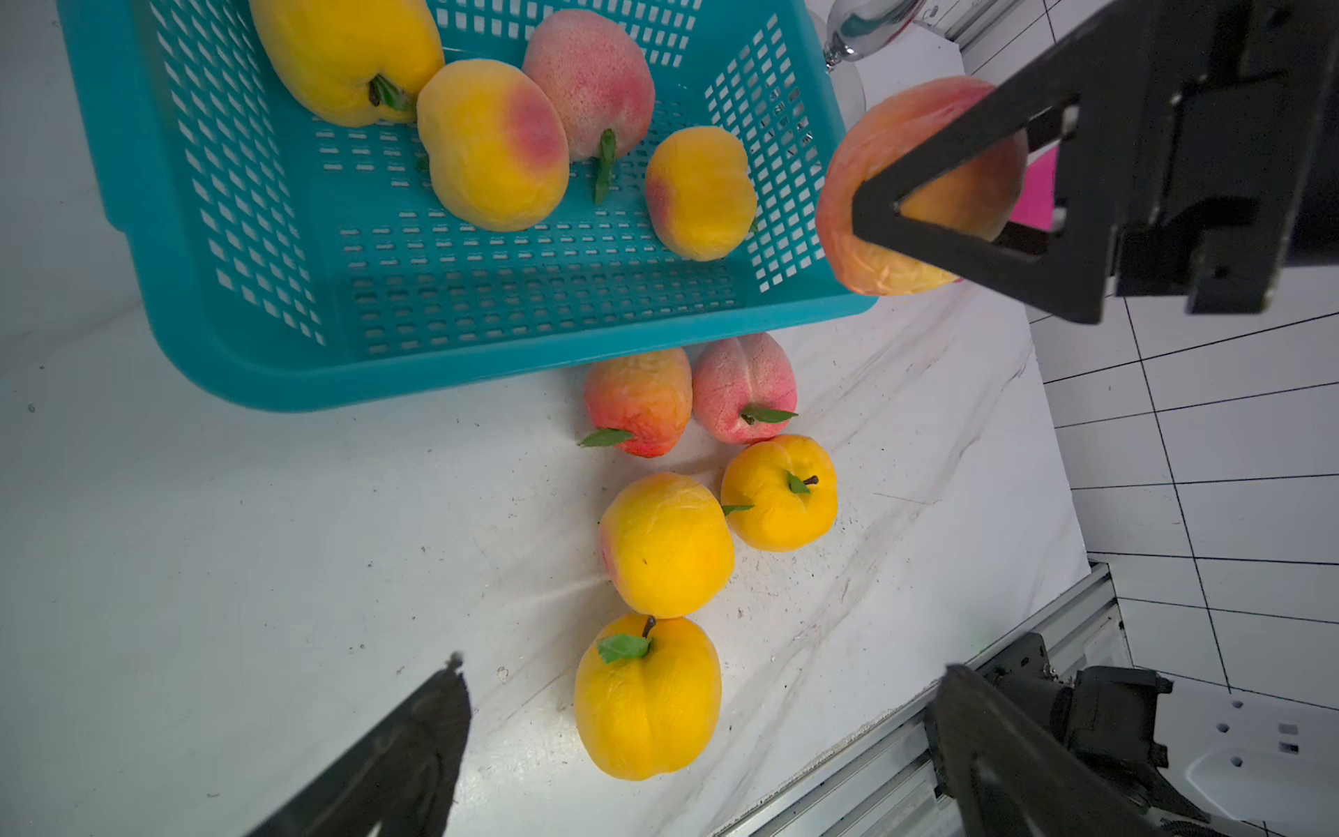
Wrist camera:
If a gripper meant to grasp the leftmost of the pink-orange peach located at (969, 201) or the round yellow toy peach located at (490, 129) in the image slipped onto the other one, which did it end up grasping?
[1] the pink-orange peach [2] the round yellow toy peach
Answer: [1]
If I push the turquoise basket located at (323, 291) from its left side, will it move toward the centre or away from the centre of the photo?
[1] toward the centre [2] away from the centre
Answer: [1]
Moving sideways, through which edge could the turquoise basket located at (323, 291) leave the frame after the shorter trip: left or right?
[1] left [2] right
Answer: [1]
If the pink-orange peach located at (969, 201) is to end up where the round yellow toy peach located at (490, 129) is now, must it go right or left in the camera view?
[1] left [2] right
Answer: [1]
